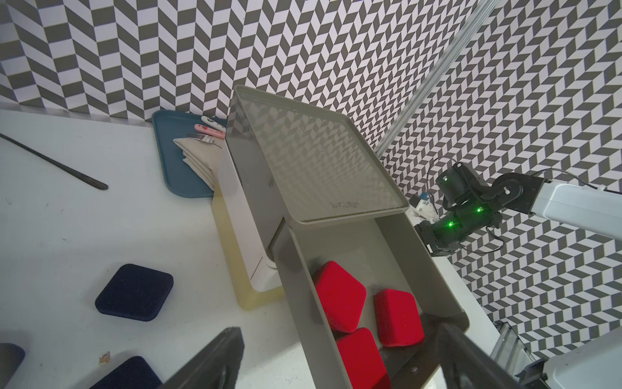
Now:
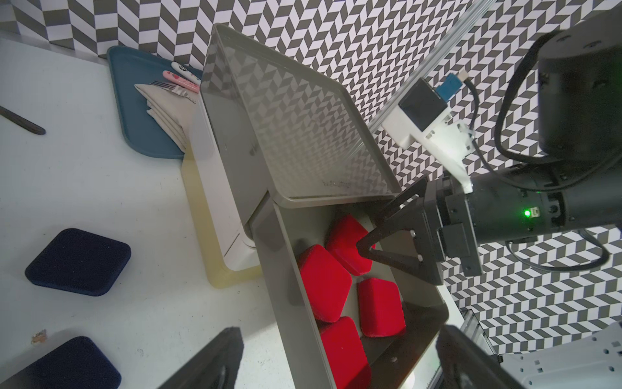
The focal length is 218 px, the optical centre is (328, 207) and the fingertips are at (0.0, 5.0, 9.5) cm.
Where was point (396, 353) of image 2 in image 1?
[416, 364]
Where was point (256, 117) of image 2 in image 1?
[274, 151]
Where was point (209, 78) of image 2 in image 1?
[232, 124]
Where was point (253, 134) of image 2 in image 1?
[268, 168]
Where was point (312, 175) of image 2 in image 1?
[322, 199]
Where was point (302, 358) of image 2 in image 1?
[322, 365]
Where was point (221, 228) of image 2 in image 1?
[247, 254]
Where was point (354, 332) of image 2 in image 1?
[372, 343]
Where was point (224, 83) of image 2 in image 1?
[243, 127]
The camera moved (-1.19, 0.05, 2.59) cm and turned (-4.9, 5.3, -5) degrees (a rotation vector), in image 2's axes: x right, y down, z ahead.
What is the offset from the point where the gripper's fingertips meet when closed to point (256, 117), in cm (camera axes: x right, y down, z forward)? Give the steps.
Match in image 1: (274, 151)
Lens distortion: small, but non-square pixels can throw off triangulation
Depth ≈ 20.4 cm
Right of the camera ≈ -6.7 cm
Down from the camera ≈ -7.9 cm
From the fingertips = (right, down, depth) − fingertips = (-6.7, -7.9, 20.4) − (0.0, 5.0, 9.5) = (-6.7, -12.9, 10.9) cm
Would the fingertips close on that exact spot? no
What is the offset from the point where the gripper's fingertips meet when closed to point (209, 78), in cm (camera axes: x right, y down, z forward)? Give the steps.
Match in image 1: (232, 124)
Lens distortion: small, but non-square pixels can throw off triangulation
Depth ≈ 23.4 cm
Right of the camera ≈ -12.8 cm
Down from the camera ≈ -13.1 cm
From the fingertips = (right, down, depth) − fingertips = (-12.8, -13.1, 23.4) − (0.0, 5.0, 9.5) = (-12.8, -18.1, 13.9) cm
Would the fingertips close on that exact spot? no
